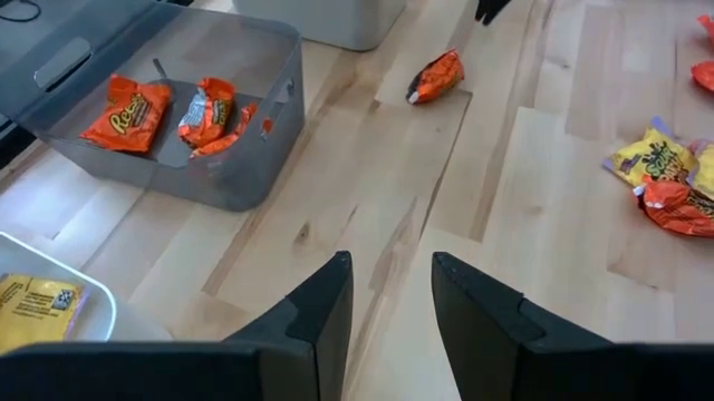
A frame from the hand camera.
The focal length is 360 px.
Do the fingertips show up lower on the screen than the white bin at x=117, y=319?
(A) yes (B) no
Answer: (B)
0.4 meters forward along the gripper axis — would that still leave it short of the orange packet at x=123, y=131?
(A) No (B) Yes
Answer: (A)
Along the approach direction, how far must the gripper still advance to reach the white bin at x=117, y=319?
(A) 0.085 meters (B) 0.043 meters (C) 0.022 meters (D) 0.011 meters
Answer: (B)
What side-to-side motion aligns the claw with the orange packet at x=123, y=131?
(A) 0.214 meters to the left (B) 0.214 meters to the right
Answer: (A)
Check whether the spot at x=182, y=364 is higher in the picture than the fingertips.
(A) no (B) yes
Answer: (A)
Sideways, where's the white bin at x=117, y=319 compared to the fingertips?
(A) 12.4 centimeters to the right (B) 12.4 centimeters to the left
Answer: (B)
